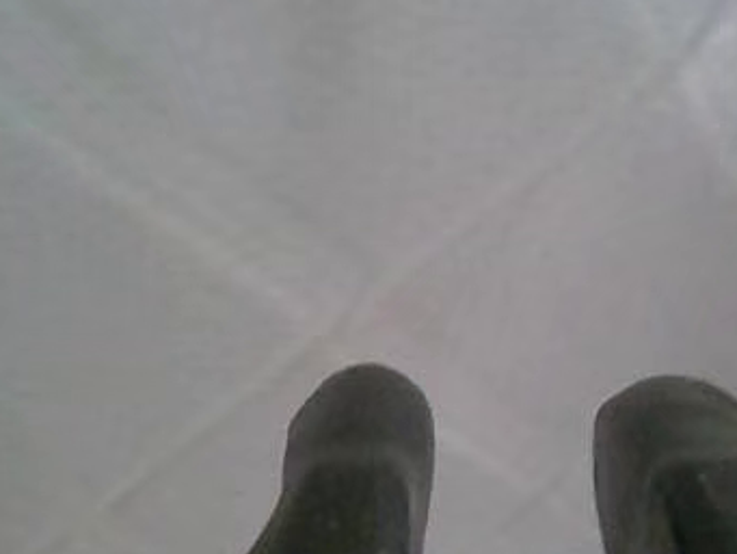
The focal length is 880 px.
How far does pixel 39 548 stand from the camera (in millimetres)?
277

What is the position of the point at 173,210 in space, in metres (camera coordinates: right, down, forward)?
(-0.048, -0.015, 0.222)

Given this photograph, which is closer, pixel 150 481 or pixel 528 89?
pixel 528 89

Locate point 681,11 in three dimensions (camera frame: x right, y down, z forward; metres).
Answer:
(0.078, -0.066, 0.221)

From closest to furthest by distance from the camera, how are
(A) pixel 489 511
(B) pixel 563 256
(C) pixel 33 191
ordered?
(C) pixel 33 191, (B) pixel 563 256, (A) pixel 489 511

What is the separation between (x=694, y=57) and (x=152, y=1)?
0.442 feet

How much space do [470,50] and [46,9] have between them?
9.2 centimetres

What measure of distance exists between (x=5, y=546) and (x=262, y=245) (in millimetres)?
132

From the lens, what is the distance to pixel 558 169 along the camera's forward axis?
0.784 feet

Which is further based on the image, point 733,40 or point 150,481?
point 150,481

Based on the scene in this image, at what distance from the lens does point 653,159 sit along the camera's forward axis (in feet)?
0.806

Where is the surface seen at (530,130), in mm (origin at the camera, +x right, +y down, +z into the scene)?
(42, -37, 230)

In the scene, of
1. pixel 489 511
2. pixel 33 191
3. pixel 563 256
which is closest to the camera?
pixel 33 191

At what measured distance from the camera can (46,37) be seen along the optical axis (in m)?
0.192

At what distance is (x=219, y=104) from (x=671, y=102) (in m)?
0.119

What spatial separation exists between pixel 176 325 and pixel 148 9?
0.084 metres

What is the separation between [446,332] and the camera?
262 millimetres

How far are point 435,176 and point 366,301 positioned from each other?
42 mm

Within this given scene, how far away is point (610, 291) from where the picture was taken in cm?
27.3

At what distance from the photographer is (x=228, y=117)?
211 mm

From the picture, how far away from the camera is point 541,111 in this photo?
22.8 centimetres

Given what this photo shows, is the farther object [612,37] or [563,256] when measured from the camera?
[563,256]

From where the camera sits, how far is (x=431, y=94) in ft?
0.714
